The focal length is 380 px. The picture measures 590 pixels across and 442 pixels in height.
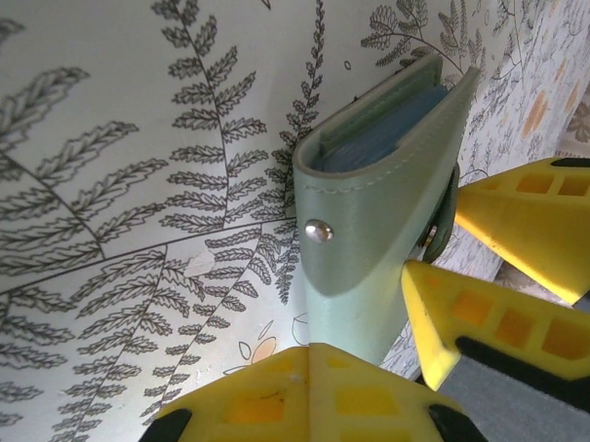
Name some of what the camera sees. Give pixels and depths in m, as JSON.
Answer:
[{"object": "card holder", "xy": [377, 224], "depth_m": 0.091}]

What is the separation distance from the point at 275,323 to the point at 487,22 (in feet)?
0.460

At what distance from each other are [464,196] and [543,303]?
0.187ft

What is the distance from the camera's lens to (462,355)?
9.5cm

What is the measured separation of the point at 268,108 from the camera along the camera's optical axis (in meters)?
0.077

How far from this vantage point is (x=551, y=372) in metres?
0.085

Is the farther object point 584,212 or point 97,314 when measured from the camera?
point 584,212

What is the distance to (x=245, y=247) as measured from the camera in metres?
0.089

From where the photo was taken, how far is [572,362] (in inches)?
3.32

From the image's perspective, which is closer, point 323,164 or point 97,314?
point 97,314

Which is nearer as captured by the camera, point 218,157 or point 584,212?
point 218,157

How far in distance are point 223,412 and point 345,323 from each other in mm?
56

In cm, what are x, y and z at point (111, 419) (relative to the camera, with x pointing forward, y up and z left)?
(7.8, -4.1, 3.8)

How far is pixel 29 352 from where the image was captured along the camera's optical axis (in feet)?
0.192

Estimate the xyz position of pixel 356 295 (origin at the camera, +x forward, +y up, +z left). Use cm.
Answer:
(10.6, -2.1, -1.7)

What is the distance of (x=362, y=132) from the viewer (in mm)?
98

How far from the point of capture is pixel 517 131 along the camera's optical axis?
0.284 metres

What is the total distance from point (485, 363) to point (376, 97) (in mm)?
73
